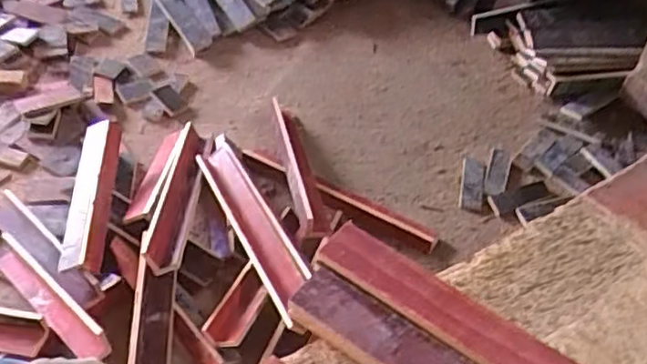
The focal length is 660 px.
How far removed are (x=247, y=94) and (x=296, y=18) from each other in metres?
0.285

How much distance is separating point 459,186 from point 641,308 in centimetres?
93.8

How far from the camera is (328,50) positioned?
182.9cm

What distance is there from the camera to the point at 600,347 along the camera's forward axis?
1.952 feet

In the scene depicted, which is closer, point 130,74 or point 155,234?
point 155,234

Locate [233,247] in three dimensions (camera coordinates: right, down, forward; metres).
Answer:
(-0.189, 0.138, 1.393)

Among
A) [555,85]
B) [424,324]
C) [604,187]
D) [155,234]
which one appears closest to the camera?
[424,324]

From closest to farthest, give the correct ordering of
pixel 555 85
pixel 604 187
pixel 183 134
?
pixel 604 187 → pixel 183 134 → pixel 555 85

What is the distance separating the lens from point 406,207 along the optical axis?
1519 mm

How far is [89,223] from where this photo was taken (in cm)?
135.4

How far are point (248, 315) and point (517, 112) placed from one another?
0.935 metres

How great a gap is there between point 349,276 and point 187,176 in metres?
0.951

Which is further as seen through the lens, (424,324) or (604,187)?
(604,187)

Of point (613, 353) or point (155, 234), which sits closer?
point (613, 353)

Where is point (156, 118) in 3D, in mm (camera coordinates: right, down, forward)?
(-412, -156, 1627)

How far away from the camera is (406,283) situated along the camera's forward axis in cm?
59.8

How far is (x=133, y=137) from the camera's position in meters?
1.640

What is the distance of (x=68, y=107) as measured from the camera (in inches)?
64.11

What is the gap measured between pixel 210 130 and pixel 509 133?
76.5 centimetres

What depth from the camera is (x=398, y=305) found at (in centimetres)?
58.5

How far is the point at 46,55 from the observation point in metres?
1.723

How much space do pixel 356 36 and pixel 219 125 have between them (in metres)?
0.480

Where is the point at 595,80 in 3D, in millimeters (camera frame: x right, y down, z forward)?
(700, -262, 1699)
